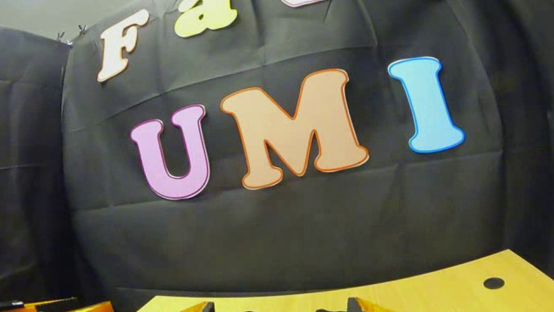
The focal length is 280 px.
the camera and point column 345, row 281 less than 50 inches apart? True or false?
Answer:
True
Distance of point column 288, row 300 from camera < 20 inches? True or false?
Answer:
False
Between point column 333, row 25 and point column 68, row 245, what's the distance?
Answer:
50.4 inches
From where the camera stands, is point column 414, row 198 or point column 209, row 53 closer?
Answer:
Point column 414, row 198
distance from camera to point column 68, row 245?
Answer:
32.3 inches
